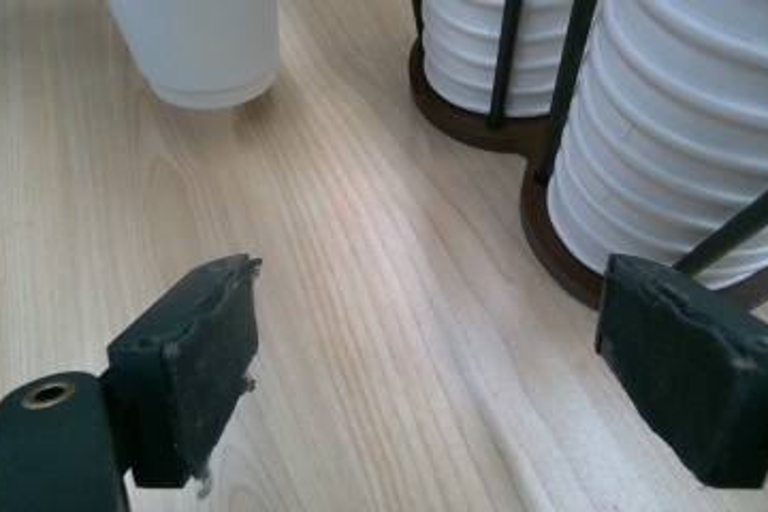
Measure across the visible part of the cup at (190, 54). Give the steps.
Actual span ≈ 6.2 cm
Opposite edges: (133, 54), (278, 54)
Span in the image = 278 − 133 = 145 px
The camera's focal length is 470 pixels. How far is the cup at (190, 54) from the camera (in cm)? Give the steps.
Distance from the camera = focal length × actual span / span in the image = 470 × 6.2 / 145 = 20.1 cm
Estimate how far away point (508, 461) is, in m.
0.16
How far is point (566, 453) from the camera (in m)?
0.16
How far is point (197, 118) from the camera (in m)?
0.26
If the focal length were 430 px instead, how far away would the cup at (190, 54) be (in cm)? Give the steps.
Distance from the camera = focal length × actual span / span in the image = 430 × 6.2 / 145 = 18.4 cm
